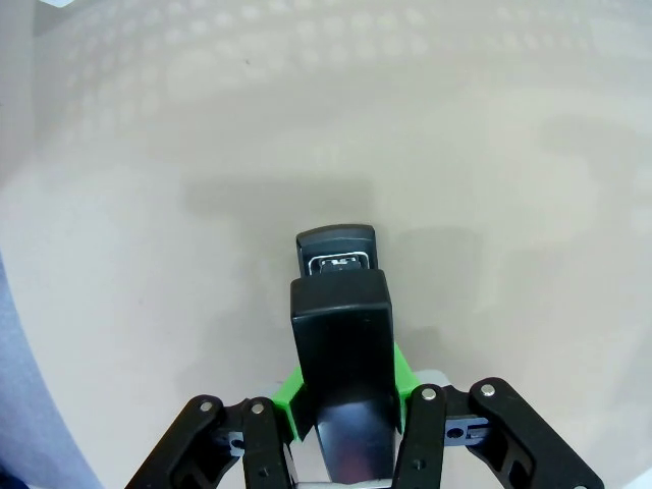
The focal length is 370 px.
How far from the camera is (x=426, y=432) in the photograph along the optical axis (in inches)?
3.45

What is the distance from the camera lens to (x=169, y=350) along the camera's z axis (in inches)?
6.46

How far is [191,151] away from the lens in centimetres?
14.8

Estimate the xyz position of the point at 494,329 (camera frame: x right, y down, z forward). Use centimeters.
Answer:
(8.2, 3.9, 16.6)

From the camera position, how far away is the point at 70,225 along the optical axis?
0.15 m

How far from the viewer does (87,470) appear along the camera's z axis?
0.18m

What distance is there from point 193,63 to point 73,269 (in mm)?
116

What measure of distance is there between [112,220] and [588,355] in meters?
0.26

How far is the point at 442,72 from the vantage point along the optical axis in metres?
0.14

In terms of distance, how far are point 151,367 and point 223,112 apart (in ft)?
0.42

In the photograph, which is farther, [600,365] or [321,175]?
[600,365]

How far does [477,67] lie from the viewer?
0.472 feet

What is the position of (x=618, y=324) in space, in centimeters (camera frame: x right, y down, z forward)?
(17.4, 4.4, 16.9)

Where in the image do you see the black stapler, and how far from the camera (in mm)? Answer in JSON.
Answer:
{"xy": [340, 326], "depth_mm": 110}

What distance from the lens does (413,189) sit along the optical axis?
15.3 cm
